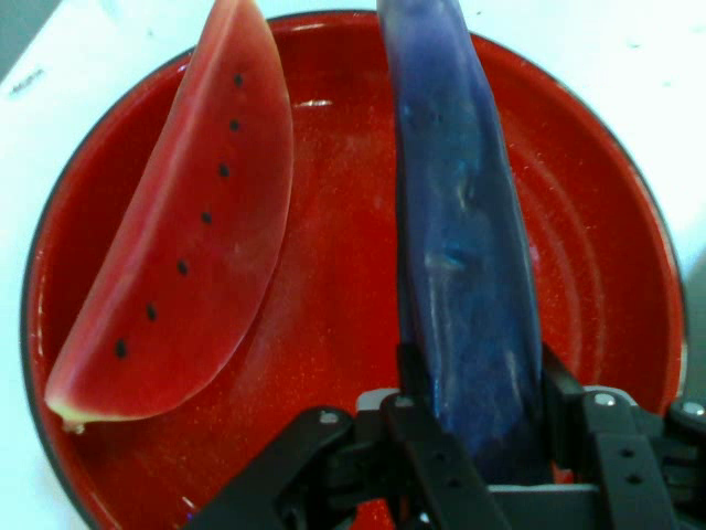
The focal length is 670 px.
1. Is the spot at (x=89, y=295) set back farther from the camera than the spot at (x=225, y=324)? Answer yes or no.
No
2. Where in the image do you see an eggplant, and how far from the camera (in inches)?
(x=462, y=255), 6.3 inches
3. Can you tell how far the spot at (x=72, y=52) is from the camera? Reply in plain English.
The camera is 12.3 inches from the spot at (x=72, y=52).
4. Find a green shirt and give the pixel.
I can't find the green shirt in this picture.
